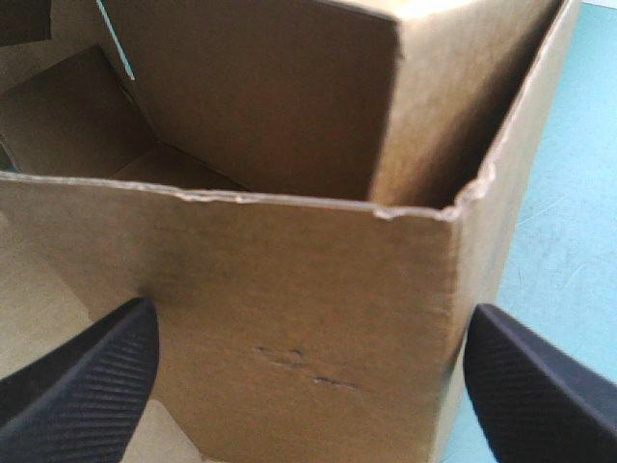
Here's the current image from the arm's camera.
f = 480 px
Determine the left-right offset of the box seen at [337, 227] from the fingertips. I need it in m.
Answer: Right by 0.004 meters.
From the hand camera, give the box's vertical offset from the gripper centerline.
A. up by 0.042 meters
B. down by 0.042 meters
Answer: A.
